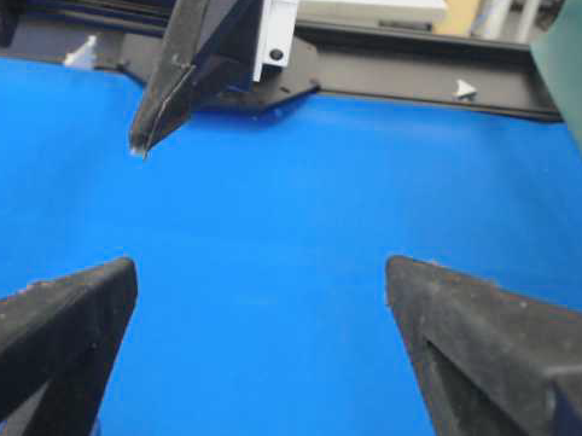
Estimate the true distance between the black rail seen at <423, 76> and the spot at <216, 100>. (Unit: centimeters) A rough figure will do. Write numbers in words.
twenty-five centimetres

Estimate the true distance between the spot at <25, 73> and the spot at <277, 126>. (Unit: centimeters) A rough figure will do. Write numbers in words.
twenty-five centimetres

Estimate the true distance between the spot at <314, 0> and the spot at <528, 347>. (Unit: centimeters) A rough figure will do. Write numbers in words.
one hundred four centimetres

Estimate the true distance between the spot at <128, 360> and the spot at <17, 326>. (Unit: centimeters) A rough figure will do. Write numbers in words.
forty-one centimetres

Which has more distance from the camera: the black rail seen at <423, 76> or the spot at <216, 100>?
the black rail seen at <423, 76>

